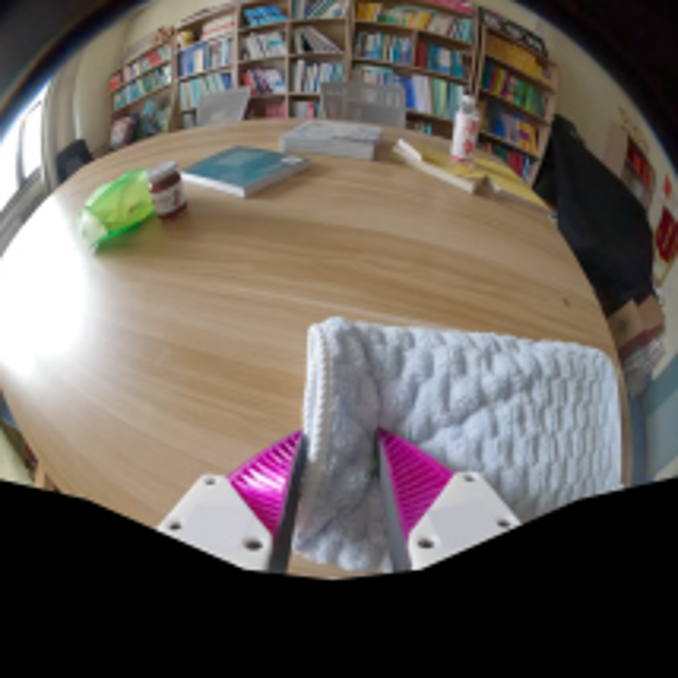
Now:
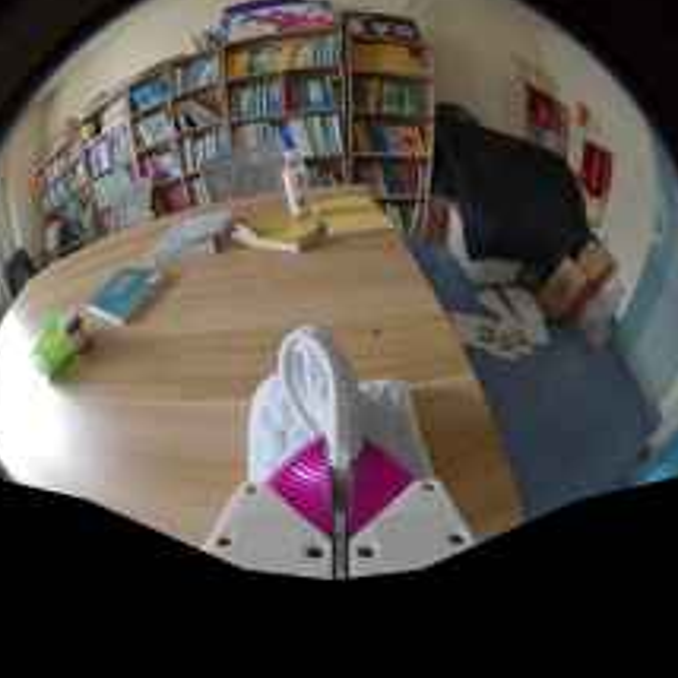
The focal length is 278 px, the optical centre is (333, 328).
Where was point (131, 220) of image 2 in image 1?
[217, 125]
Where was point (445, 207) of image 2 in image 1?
hidden
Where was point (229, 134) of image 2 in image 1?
[349, 68]
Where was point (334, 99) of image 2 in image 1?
[462, 71]
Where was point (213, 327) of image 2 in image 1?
[399, 232]
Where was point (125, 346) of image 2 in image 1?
[247, 222]
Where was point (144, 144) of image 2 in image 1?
[249, 56]
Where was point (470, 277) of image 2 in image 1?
hidden
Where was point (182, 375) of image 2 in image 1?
[363, 276]
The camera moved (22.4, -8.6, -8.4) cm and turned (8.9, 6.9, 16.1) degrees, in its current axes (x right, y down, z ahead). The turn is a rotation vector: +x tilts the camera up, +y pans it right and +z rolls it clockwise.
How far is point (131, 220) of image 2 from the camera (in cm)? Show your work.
Same point in image 1: (217, 125)
Lens distortion: too large to triangulate
Estimated depth ≈ 166.1 cm
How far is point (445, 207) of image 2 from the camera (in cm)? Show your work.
Same point in image 1: hidden, so can't triangulate
Estimated depth ≈ 192.8 cm
